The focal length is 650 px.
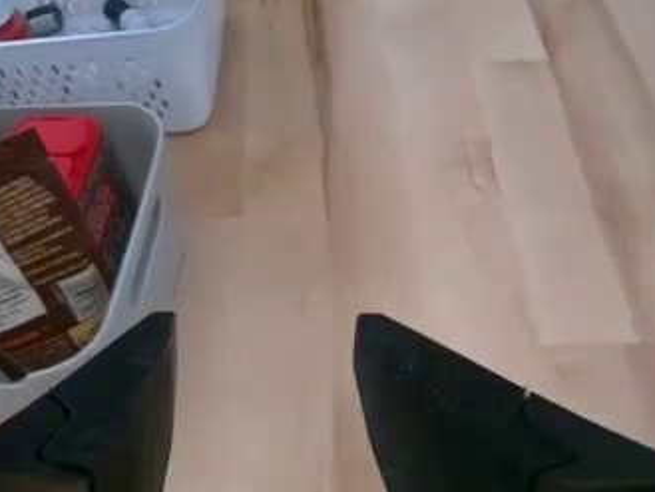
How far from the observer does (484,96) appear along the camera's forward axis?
0.402m

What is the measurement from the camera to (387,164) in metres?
0.374

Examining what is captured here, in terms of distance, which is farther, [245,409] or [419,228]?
[419,228]

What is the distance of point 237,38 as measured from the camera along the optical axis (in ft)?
1.456

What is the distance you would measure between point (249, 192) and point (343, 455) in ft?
0.508

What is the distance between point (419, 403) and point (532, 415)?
0.047ft

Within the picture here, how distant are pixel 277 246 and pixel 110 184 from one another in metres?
0.095

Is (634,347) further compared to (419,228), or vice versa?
(419,228)

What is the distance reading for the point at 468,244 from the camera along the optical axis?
0.343 meters

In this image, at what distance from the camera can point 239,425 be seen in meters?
0.290

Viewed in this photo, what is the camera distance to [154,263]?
0.284m

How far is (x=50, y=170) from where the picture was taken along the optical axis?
0.238 metres

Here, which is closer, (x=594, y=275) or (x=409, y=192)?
(x=594, y=275)

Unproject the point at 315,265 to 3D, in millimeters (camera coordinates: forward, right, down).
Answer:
(337, -8, 10)

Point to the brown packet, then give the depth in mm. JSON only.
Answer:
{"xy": [10, 259], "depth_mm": 245}

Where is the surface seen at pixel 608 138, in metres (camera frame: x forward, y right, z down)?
(0.380, 0.149, -0.059)

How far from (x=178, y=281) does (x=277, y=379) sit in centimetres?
7.6

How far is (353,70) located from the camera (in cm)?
42.0
